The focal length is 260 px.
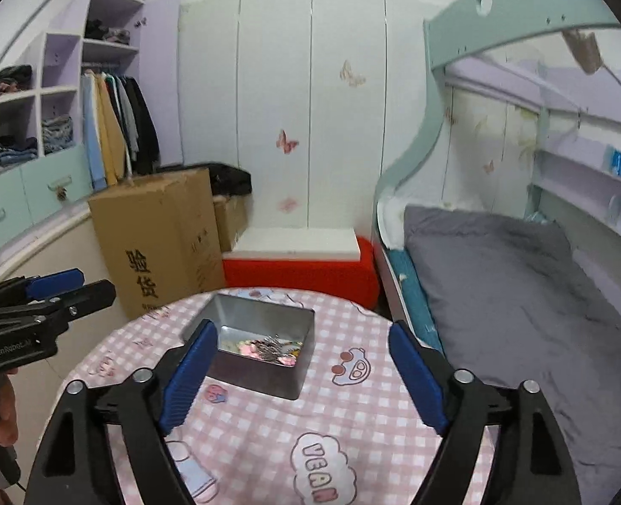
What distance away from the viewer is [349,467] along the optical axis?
19.2 cm

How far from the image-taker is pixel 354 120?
1.23 m

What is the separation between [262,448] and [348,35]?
61.25 inches

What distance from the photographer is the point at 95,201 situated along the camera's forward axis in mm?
730

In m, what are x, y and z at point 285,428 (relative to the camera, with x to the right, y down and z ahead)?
(-0.026, 0.188, 0.235)

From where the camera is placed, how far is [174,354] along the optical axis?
8.1 cm

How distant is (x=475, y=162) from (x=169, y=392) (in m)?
1.67

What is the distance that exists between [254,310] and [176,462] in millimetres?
222

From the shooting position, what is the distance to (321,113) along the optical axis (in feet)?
4.01

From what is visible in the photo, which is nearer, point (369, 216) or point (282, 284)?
point (282, 284)

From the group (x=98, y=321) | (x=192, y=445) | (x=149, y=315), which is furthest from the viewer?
(x=98, y=321)

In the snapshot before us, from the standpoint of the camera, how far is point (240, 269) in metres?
1.24

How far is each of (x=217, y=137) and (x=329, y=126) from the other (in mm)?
614

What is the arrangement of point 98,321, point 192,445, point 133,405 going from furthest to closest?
point 98,321 > point 192,445 > point 133,405

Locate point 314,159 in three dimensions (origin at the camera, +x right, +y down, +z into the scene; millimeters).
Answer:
(22, -493, 1342)

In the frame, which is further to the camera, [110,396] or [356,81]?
[356,81]

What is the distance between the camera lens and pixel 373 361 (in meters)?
0.32

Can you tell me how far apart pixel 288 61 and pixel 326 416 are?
4.718ft

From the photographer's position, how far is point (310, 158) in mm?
1338

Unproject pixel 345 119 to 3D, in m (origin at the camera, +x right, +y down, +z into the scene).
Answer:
(0.183, -0.683, 1.229)

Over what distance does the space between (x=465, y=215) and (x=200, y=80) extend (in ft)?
5.12

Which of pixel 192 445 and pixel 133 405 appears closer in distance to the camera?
pixel 133 405

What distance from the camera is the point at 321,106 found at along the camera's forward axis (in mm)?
1202
